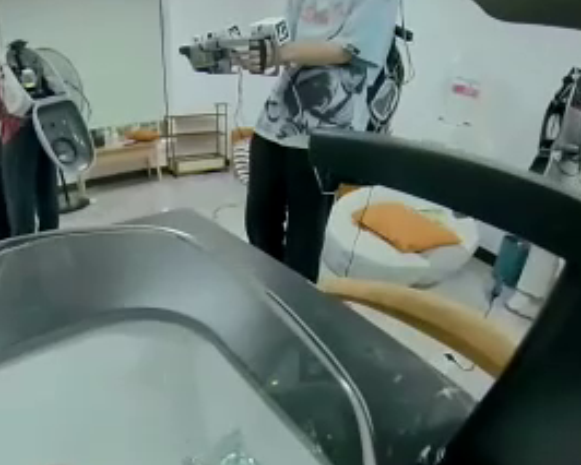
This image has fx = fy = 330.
Q1. How far away does the surface at (108, 110) sit from the point where this was shot in inches? Format: JSON
A1. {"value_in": 143.5}

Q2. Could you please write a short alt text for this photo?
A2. A wrist-level view of a room where a person in a patterned T-shirt holds a gripper-like device, with a dark-rimmed surface in the foreground.

Q3. 50 inches: is the surface at (523, 263) farther than that from the camera? Format: JSON
A3. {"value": true}

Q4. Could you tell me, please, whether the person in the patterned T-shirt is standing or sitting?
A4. Standing upright

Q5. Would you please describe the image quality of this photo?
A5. The room is brightly lit, but the picture is rather soft and low in detail.

Q6. Depth estimate for the point at (121, 363), please. I need it in inches. Format: JSON
A6. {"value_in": 7.1}

